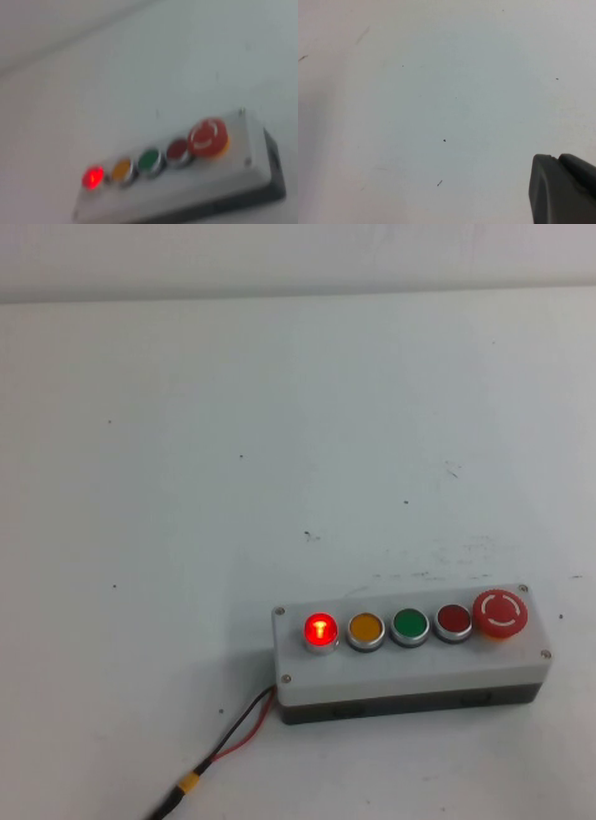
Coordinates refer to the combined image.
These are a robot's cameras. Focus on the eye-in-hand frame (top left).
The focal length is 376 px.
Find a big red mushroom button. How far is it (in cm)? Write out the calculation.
Position in the image: (208, 136)
Edge pixels: (188, 138), (228, 138)
Size in pixels = 228 - 188 = 40 px
True size ≈ 3.6 cm
Depth = focal length * true size / size in pixels = 376 * 3.6 / 40 = 33.8 cm
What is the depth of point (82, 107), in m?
0.70
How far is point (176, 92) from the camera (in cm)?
56.3
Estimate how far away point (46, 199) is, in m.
0.56
